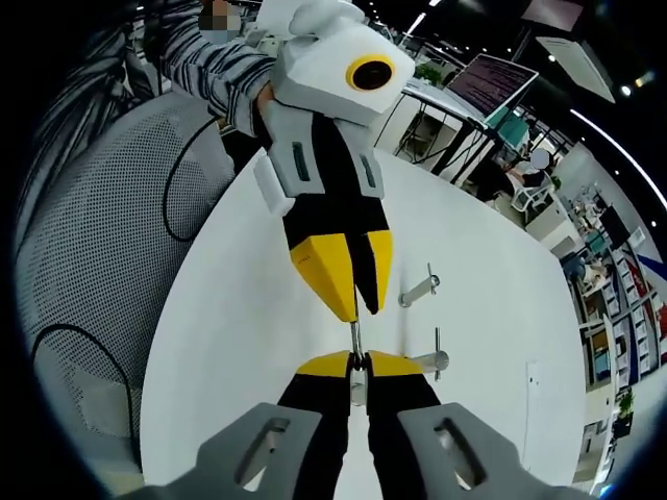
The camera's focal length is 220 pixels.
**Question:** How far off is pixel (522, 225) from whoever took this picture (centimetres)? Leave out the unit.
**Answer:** 264.6

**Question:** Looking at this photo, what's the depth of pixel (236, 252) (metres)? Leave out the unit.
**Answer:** 0.226

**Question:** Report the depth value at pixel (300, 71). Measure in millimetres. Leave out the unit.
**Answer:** 82

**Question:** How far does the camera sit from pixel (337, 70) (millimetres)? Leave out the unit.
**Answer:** 86

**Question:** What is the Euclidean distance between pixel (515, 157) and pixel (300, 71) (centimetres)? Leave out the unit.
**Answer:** 276.3

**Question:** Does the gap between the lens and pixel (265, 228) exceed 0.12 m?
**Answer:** yes

